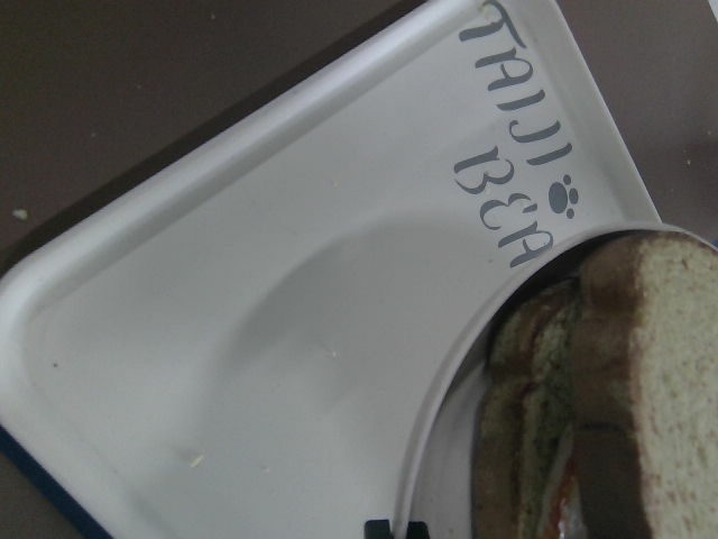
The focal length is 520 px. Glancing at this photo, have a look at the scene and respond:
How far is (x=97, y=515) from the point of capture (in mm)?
164

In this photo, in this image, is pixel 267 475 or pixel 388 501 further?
pixel 388 501

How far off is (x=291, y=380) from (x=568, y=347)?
9.8 cm

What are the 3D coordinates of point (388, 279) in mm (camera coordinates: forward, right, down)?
(213, 12, 3)

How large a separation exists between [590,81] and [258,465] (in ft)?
0.740

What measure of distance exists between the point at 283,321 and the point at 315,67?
3.84 inches

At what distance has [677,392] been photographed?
0.455 ft

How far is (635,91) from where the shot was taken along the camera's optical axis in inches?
10.81

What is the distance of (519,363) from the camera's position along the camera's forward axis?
6.57 inches

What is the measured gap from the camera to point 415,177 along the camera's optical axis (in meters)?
0.218

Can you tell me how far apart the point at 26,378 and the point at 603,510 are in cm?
16.8

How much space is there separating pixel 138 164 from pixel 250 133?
39 mm

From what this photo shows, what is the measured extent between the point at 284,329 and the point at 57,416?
0.253ft

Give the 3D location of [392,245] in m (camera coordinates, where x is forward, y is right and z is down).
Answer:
(0.213, 0.013, -0.011)

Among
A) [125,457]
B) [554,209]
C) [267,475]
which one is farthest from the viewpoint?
[554,209]

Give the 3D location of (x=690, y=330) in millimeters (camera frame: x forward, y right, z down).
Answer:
(144, 92, 16)

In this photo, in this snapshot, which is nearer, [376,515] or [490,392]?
[490,392]

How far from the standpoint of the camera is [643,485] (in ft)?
0.423

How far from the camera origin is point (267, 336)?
0.192 m

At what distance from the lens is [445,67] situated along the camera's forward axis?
0.734 feet

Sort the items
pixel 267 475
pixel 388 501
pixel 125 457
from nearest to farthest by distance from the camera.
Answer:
1. pixel 125 457
2. pixel 267 475
3. pixel 388 501

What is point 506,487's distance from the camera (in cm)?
15.6
